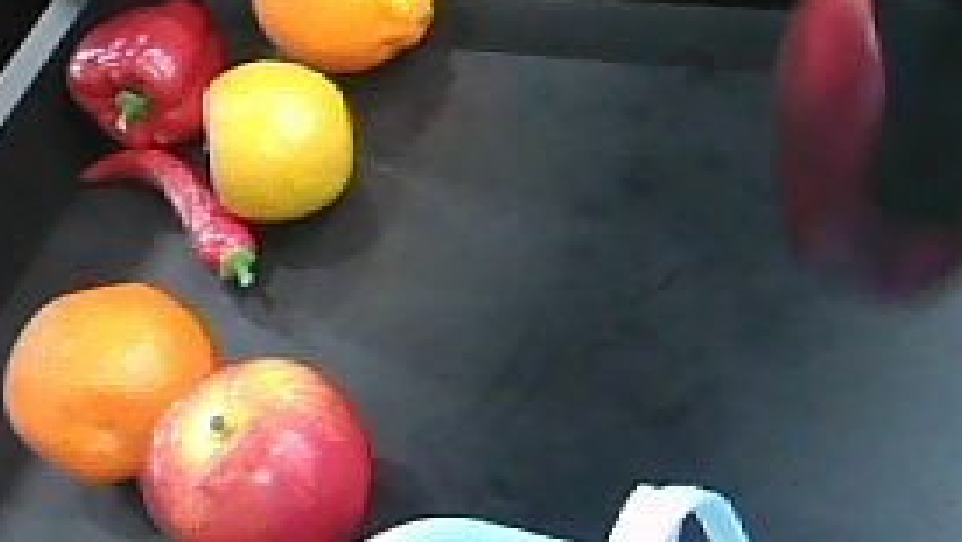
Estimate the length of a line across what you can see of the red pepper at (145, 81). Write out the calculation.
Real size ≈ 7.6 cm
Edges: (145, 8), (145, 145)
Apparent size = 145 - 8 = 137 px
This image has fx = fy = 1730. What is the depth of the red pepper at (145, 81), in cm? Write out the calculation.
Depth = focal length · real size / apparent size = 1730 · 7.6 / 137 = 96.0 cm
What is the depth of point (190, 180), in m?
0.920
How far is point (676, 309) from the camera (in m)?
0.815
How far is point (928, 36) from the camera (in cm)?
40.8
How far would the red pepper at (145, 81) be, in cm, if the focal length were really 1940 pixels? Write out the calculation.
Depth = focal length · real size / apparent size = 1940 · 7.6 / 137 = 107.6 cm
